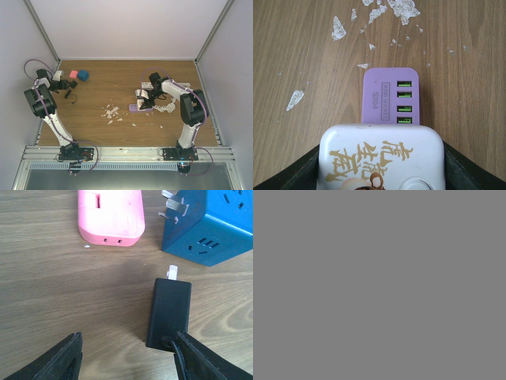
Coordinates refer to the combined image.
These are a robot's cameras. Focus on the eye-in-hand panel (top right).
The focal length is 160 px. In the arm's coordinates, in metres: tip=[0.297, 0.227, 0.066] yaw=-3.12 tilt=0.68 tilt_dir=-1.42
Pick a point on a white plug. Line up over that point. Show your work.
White plug: pixel (381, 152)
Where the gripper would land: (380, 149)
Error right in the picture ≈ 0.003 m
Error up in the picture ≈ 0.002 m
Picture right, in the arm's axes = (cos(yaw), sin(yaw)) = (cos(-3.12), sin(-3.12)) = (-1.000, -0.022)
Picture up, in the arm's axes = (-sin(yaw), cos(yaw)) = (0.022, -1.000)
Move = error right · picture right + error up · picture up = 0.003 · (-1.000, -0.022) + 0.002 · (0.022, -1.000) = (-0.003, -0.002) m
New position = tip + move = (0.297, 0.227) + (-0.003, -0.002) = (0.294, 0.225) m
Length of the move = √((-0.003)² + (-0.002)²) = 0.004 m
Lined up to begin with (within 0.02 m)? 0.004 < 0.02, so yes
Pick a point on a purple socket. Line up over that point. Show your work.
Purple socket: pixel (390, 98)
Where the gripper would land: (380, 149)
Error right in the picture ≈ 0.006 m
Error up in the picture ≈ 0.038 m
Picture right, in the arm's axes = (cos(yaw), sin(yaw)) = (cos(-3.12), sin(-3.12)) = (-1.000, -0.022)
Picture up, in the arm's axes = (-sin(yaw), cos(yaw)) = (0.022, -1.000)
Move = error right · picture right + error up · picture up = 0.006 · (-1.000, -0.022) + 0.038 · (0.022, -1.000) = (-0.005, -0.038) m
New position = tip + move = (0.297, 0.227) + (-0.005, -0.038) = (0.292, 0.189) m
Length of the move = √((-0.005)² + (-0.038)²) = 0.038 m
Lined up to begin with (within 0.02 m)? 0.038 ≥ 0.02, so no
